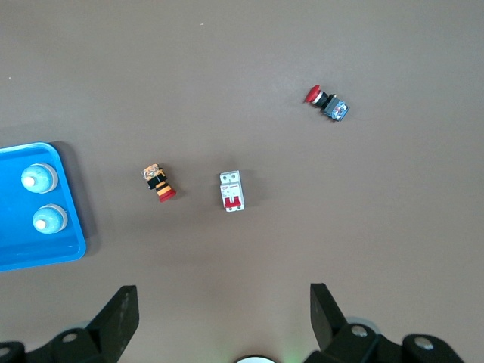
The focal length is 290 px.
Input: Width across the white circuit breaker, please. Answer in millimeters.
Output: 40 millimetres
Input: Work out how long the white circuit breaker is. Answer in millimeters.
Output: 78 millimetres
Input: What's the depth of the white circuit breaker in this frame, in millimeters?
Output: 558 millimetres
